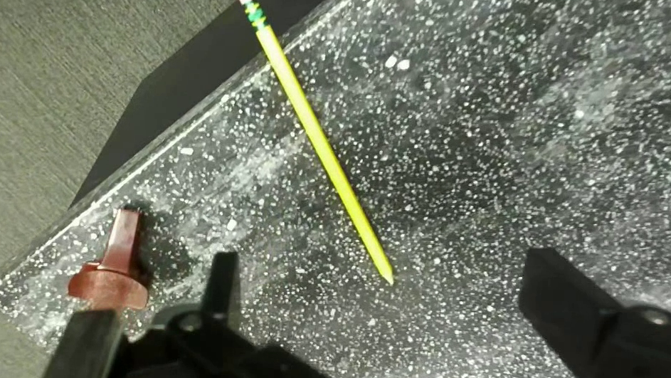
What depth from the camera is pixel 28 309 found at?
0.896 feet

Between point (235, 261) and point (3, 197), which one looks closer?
point (235, 261)

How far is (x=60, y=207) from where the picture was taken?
1.10m

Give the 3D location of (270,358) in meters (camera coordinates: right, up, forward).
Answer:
(-0.012, -0.031, 0.094)

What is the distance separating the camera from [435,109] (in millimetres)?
284

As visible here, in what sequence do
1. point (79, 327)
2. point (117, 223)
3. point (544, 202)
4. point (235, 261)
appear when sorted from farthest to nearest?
point (544, 202) → point (117, 223) → point (235, 261) → point (79, 327)

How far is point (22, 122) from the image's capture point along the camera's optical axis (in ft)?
3.40

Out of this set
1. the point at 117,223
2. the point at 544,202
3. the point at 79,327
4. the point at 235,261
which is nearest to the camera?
the point at 79,327

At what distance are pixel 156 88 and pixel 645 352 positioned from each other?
0.69 m

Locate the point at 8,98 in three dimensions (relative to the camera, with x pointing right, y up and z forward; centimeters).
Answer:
(-66.1, 18.4, 101.6)

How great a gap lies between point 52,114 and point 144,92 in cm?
43.3

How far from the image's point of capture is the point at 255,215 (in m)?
0.28

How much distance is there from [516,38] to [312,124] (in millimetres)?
114

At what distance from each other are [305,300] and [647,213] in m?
0.22

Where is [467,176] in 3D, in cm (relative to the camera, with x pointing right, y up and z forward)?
(7.3, 0.6, 30.2)

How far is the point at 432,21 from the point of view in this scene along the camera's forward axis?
0.27 meters

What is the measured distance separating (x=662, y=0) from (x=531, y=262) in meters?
0.21

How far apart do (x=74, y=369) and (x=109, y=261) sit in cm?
17.9

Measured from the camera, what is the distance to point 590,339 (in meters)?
0.13

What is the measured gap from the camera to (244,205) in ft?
0.92

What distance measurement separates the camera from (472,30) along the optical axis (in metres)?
0.28

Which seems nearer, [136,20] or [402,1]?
[402,1]
